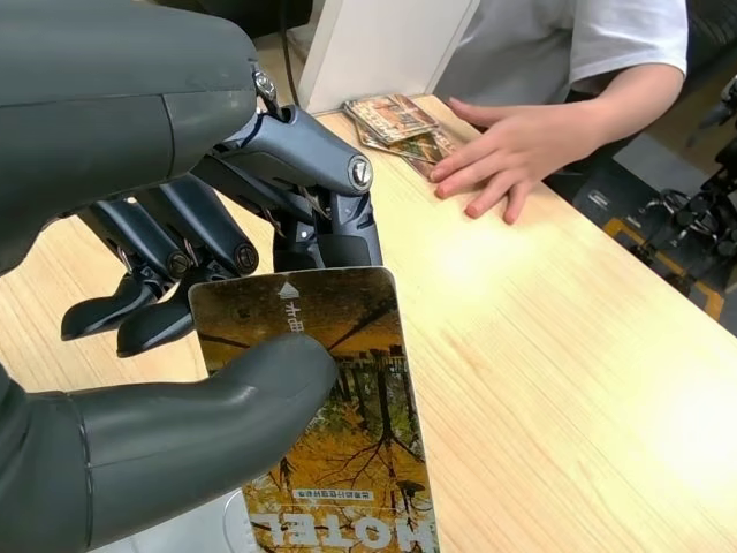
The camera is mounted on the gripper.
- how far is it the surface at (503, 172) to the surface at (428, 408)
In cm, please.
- It comes to 25.3 cm.
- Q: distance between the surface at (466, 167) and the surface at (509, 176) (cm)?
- Estimated: 3.9 cm.
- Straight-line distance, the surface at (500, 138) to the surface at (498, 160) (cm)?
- The distance is about 1.9 cm.
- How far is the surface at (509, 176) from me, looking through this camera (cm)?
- About 45.5 cm.
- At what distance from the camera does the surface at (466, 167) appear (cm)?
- 45.0 cm.
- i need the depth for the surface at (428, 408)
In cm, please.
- The surface at (428, 408) sits about 28.5 cm away.
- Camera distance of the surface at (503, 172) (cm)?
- Around 45.5 cm.
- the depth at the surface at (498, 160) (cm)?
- The camera is 45.0 cm from the surface at (498, 160).
